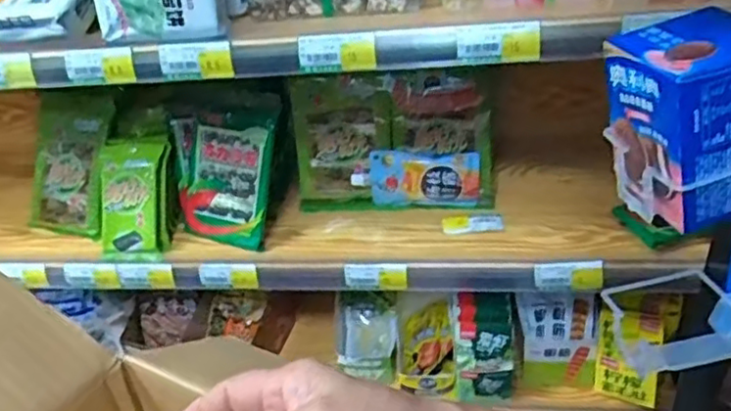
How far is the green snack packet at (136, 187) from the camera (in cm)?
90.1
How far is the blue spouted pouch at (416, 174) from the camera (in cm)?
89.5
